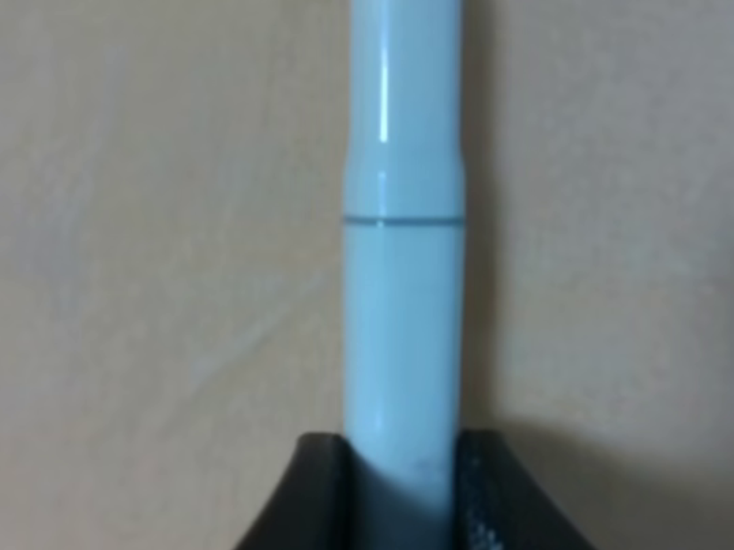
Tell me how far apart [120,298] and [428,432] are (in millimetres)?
50

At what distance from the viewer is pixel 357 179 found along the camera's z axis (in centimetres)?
11.0

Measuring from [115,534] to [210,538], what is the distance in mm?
15

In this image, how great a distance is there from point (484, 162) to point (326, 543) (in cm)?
5.7

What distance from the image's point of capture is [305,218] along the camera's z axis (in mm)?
120

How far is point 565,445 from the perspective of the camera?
0.123 m

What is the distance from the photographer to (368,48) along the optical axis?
10.7 cm

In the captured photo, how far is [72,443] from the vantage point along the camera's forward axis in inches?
4.95

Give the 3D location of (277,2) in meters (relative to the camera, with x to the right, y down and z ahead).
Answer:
(-0.013, -0.038, 0.116)

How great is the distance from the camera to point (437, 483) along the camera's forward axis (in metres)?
0.110

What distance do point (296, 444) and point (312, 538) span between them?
2.6 cm

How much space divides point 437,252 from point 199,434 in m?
0.047

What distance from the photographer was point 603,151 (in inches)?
4.63

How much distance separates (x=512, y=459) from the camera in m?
0.106

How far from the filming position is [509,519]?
93 millimetres

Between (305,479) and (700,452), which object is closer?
(305,479)

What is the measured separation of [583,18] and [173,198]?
0.207 feet

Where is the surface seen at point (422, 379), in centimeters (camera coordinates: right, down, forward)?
(0.7, 1.4, 10.9)

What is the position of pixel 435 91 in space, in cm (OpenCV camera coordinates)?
(0.9, -2.4, 10.7)
